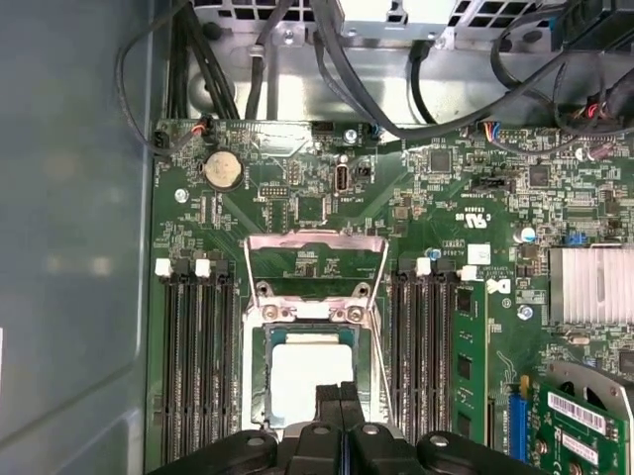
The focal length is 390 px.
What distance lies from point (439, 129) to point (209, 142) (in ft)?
0.421

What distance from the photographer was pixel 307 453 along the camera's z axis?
93 mm

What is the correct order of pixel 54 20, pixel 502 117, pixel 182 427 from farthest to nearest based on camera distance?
pixel 502 117 → pixel 182 427 → pixel 54 20

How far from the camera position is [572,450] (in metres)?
0.176

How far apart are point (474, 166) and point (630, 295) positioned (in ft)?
0.360

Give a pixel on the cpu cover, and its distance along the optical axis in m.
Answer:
(315, 240), 0.217 m

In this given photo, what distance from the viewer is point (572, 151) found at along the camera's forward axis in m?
0.228

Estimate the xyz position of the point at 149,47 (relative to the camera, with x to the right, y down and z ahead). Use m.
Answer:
(-0.090, -0.106, 0.212)

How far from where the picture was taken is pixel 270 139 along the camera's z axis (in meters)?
0.223

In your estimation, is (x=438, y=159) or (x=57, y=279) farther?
(x=438, y=159)

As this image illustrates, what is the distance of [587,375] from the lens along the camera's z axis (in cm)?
17.3

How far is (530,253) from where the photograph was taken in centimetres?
21.9

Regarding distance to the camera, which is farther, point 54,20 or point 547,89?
point 547,89

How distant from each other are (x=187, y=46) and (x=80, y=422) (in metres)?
0.209

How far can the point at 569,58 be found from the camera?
0.210 metres

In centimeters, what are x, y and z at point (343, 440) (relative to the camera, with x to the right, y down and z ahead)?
(0.8, 5.6, 10.9)

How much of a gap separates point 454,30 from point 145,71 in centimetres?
18.2

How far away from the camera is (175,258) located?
0.218 metres
